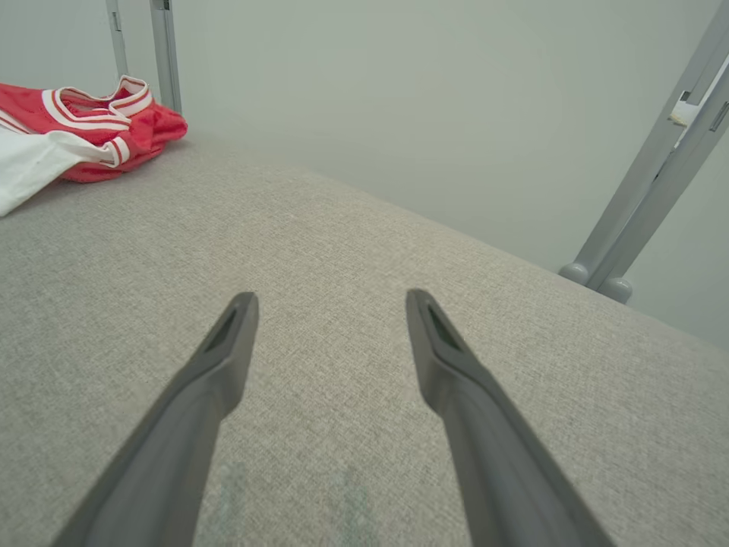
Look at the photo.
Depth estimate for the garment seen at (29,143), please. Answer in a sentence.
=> Seen from the camera, the garment seen at (29,143) lies at a depth of 26.8 centimetres.
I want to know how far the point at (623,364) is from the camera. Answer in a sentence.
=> The distance between the lens and the point at (623,364) is 23.9 centimetres.
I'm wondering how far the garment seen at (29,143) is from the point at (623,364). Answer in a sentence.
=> distance from the point at (623,364) to the garment seen at (29,143) is roughly 45.7 centimetres
